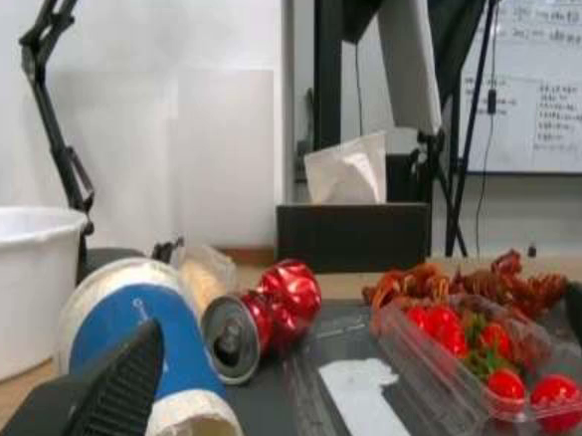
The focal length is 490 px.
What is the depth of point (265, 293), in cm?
41.4
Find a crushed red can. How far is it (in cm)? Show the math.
Pixel: (257, 322)
Edge pixels: (246, 291), (281, 350)
Span in the image = sqrt((281 - 246)^2 + (350 - 291)^2) = 69 px
Actual span ≈ 5.6 cm
Distance from the camera = focal length * actual span / span in the image = 490 * 5.6 / 69 = 39.8 cm
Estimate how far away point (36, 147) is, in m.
0.802
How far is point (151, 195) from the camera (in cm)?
82.1
